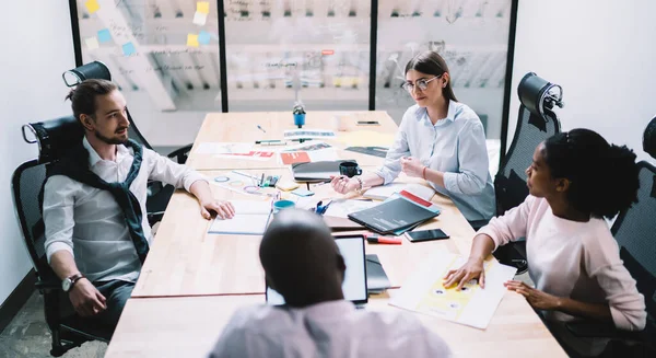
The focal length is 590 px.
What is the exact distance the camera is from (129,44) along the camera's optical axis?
4293 mm

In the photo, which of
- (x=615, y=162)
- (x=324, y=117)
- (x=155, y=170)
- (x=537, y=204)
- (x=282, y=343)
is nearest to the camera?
(x=282, y=343)

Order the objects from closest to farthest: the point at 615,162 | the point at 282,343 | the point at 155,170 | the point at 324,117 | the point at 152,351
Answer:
1. the point at 282,343
2. the point at 152,351
3. the point at 615,162
4. the point at 155,170
5. the point at 324,117

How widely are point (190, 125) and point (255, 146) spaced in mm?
1611

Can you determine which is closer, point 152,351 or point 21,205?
point 152,351

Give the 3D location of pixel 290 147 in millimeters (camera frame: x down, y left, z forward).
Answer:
(-163, 194, 3049)

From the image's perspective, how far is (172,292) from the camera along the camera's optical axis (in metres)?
1.57

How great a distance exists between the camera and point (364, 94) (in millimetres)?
4570

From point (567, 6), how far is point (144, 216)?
2956 mm

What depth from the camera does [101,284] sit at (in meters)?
1.96

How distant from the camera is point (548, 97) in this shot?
7.68 feet

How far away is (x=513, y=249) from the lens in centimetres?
241

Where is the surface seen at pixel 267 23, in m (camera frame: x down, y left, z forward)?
(-1.15, 0.45, 4.38)

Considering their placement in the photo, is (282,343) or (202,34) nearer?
(282,343)

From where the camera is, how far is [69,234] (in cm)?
192

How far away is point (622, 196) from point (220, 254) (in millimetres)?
1148

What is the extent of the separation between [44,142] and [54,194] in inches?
6.8

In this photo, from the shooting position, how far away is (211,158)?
286cm

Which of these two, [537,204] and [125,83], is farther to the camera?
[125,83]

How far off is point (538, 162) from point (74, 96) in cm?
155

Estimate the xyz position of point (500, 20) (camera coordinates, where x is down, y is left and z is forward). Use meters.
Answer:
(-1.21, -1.31, 4.50)

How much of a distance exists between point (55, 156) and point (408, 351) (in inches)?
61.4

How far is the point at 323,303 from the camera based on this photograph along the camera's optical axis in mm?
891
